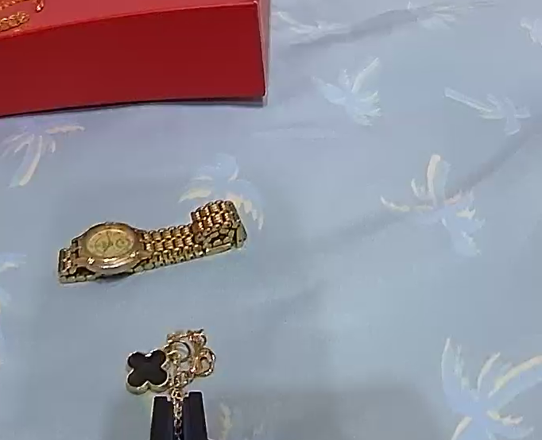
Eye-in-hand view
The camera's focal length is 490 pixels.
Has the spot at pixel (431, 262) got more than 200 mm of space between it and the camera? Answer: no
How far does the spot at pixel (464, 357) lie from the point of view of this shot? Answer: 138 mm
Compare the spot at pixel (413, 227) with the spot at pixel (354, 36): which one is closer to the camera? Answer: the spot at pixel (413, 227)
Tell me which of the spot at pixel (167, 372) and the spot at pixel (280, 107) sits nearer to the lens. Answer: the spot at pixel (167, 372)
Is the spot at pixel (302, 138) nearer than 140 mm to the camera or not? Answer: no
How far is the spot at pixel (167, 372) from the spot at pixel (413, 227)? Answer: 101 mm
